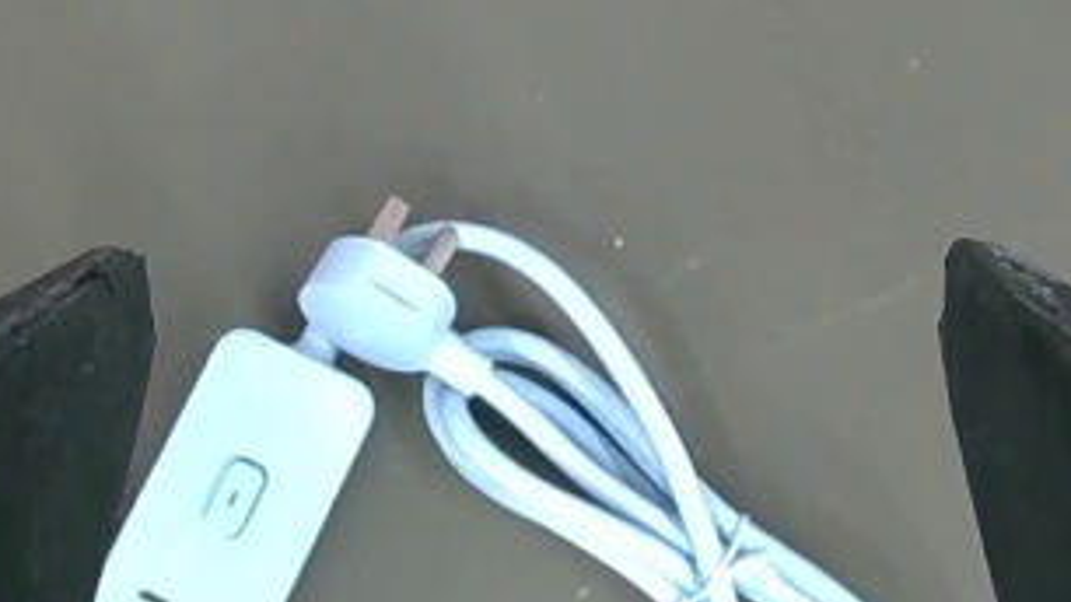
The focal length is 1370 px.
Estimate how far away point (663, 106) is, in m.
0.389
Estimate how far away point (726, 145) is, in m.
0.387
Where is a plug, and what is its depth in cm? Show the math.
Pixel: (379, 309)
Opposite edges: (302, 285), (446, 285)
Size in the image = 446 - 302 = 144 px
Actual size ≈ 3.5 cm
Distance = focal length · actual size / size in the image = 1370 · 3.5 / 144 = 33.3 cm
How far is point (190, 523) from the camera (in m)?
0.333
